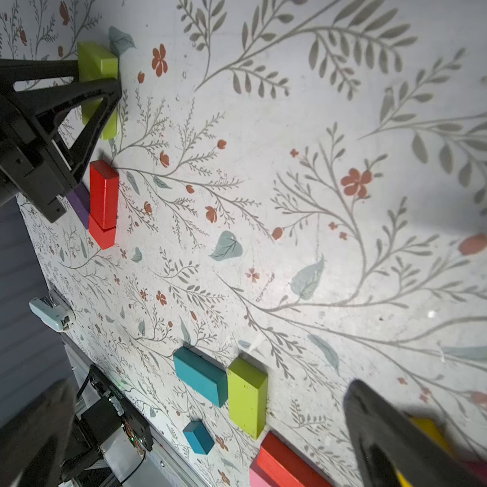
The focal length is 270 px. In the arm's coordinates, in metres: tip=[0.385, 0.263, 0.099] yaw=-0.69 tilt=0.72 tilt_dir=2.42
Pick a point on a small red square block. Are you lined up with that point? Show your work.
Small red square block: pixel (103, 235)
Spot straight below the gripper: (318, 280)
Gap right in the image ≈ -0.224 m
Gap up in the image ≈ -0.038 m (as if seen from straight overhead; perspective puts the point's pixel above the landing spot)
Image right, in the arm's axes = (cos(yaw), sin(yaw)) = (cos(-0.69), sin(-0.69)) = (0.771, -0.637)
Image up, in the arm's axes = (-sin(yaw), cos(yaw)) = (0.637, 0.771)
Move = gap right × image right + gap up × image up = -0.224 × (0.771, -0.637) + (-0.038) × (0.637, 0.771) = (-0.197, 0.113) m
Goal = tip + move = (0.385, 0.263) + (-0.197, 0.113) = (0.188, 0.376) m
Distance to move = √((-0.197)² + 0.113²) = 0.227 m
Lined up (within 0.02 m)? 0.227 ≥ 0.02, so no
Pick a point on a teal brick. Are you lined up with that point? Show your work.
Teal brick: pixel (198, 372)
Spot straight below the gripper: (318, 280)
Gap right in the image ≈ -0.089 m
Gap up in the image ≈ -0.131 m
Image right, in the arm's axes = (cos(yaw), sin(yaw)) = (cos(-0.69), sin(-0.69)) = (0.771, -0.637)
Image up, in the arm's axes = (-sin(yaw), cos(yaw)) = (0.637, 0.771)
Move = gap right × image right + gap up × image up = -0.089 × (0.771, -0.637) + (-0.131) × (0.637, 0.771) = (-0.152, -0.044) m
Goal = tip + move = (0.385, 0.263) + (-0.152, -0.044) = (0.233, 0.219) m
Distance to move = √((-0.152)² + (-0.044)²) = 0.158 m
Lined up (within 0.02 m)? 0.158 ≥ 0.02, so no
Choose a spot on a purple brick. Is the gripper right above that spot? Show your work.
Purple brick: pixel (79, 198)
Spot straight below the gripper: (318, 280)
Gap right in the image ≈ -0.266 m
Gap up in the image ≈ -0.008 m (as if seen from straight overhead; perspective puts the point's pixel above the landing spot)
Image right, in the arm's axes = (cos(yaw), sin(yaw)) = (cos(-0.69), sin(-0.69)) = (0.771, -0.637)
Image up, in the arm's axes = (-sin(yaw), cos(yaw)) = (0.637, 0.771)
Move = gap right × image right + gap up × image up = -0.266 × (0.771, -0.637) + (-0.008) × (0.637, 0.771) = (-0.210, 0.163) m
Goal = tip + move = (0.385, 0.263) + (-0.210, 0.163) = (0.175, 0.426) m
Distance to move = √((-0.210)² + 0.163²) = 0.266 m
Lined up (within 0.02 m)? 0.266 ≥ 0.02, so no
